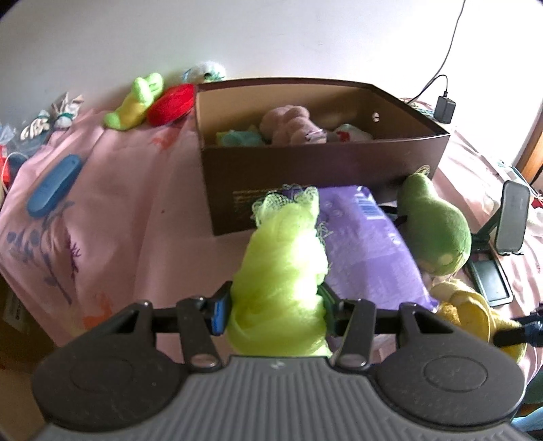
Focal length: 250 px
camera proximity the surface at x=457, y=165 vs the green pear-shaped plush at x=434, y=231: The green pear-shaped plush at x=434, y=231.
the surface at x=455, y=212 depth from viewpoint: 0.219 m.
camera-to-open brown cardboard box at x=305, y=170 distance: 0.229 m.
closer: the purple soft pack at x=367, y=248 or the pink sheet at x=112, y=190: The purple soft pack.
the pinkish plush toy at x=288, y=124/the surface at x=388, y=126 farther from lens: The surface at x=388, y=126.
